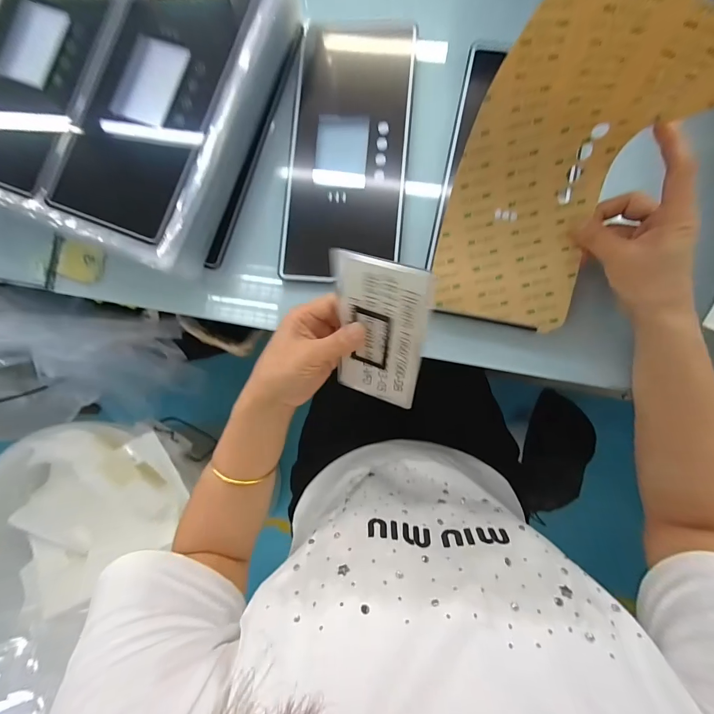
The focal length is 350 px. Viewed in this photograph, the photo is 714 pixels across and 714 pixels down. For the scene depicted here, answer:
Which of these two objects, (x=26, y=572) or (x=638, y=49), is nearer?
(x=638, y=49)

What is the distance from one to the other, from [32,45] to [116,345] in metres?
0.329

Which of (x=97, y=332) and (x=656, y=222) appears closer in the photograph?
(x=656, y=222)

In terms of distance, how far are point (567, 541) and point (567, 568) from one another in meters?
0.634

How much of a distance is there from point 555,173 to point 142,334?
57.1 cm

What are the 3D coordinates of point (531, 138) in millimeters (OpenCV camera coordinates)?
(145, -181, 290)

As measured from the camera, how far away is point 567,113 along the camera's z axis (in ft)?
0.897

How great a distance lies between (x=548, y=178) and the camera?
0.309m

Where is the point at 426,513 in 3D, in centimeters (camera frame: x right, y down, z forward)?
(5.5, 12.4, 27.9)

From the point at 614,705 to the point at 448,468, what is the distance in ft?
0.881

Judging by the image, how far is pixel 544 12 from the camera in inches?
8.08

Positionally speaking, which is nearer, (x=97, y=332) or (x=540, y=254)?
(x=540, y=254)

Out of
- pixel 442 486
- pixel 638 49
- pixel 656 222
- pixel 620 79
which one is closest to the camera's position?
pixel 638 49

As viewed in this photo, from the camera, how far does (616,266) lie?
29.1 centimetres

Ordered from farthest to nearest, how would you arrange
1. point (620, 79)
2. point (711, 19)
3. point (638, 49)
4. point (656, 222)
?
point (656, 222) > point (620, 79) > point (638, 49) > point (711, 19)

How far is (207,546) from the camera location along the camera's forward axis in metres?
0.342

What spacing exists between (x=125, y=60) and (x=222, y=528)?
462mm

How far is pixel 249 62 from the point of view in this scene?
1.070 ft

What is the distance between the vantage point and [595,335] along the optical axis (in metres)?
0.358

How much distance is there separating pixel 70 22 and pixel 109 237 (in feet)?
0.748

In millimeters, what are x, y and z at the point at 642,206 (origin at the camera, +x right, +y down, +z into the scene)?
(239, -126, 293)

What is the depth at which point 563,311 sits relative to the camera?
0.324 metres

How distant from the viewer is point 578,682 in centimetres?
18.4
